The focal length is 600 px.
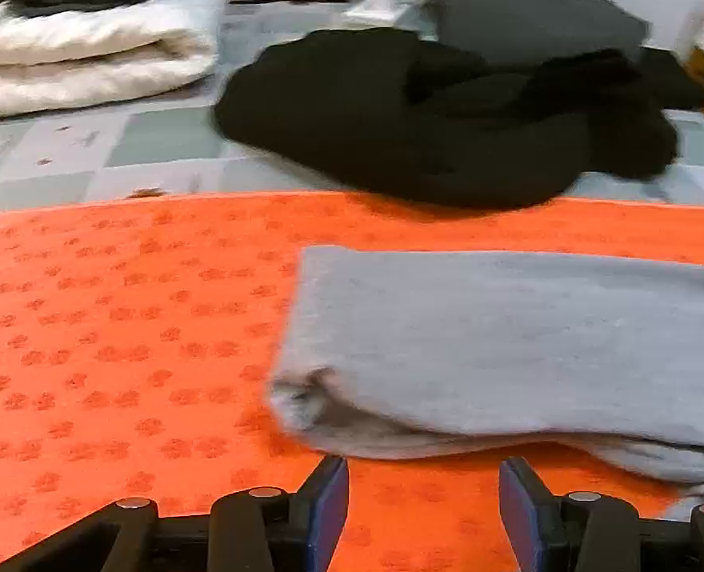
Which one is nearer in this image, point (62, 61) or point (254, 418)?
point (254, 418)

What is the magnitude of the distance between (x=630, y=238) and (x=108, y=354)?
1.081 ft

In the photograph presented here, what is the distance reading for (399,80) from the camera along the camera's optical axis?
1.184ft

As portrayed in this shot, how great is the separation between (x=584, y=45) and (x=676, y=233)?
0.221 metres

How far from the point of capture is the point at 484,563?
20.7 cm

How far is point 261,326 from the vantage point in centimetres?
30.2

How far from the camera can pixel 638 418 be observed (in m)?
0.244

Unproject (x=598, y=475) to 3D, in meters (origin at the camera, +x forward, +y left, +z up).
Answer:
(0.234, -0.105, -0.082)

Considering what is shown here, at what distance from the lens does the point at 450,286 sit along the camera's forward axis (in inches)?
12.27

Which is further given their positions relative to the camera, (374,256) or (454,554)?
(374,256)

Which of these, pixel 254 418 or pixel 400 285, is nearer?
pixel 254 418

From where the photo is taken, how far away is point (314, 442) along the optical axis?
0.243 meters

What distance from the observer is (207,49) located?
496mm

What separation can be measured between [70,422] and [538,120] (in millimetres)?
387

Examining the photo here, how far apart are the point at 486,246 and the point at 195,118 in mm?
278

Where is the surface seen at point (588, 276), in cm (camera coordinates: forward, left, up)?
(32.7, -13.5, 0.7)

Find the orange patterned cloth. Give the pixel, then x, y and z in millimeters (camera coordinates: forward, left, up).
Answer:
[35,345], at (287, 169, -28)

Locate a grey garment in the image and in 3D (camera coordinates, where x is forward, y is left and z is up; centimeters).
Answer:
[563,353], at (27.8, -10.2, -3.2)

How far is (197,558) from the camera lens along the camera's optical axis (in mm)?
91
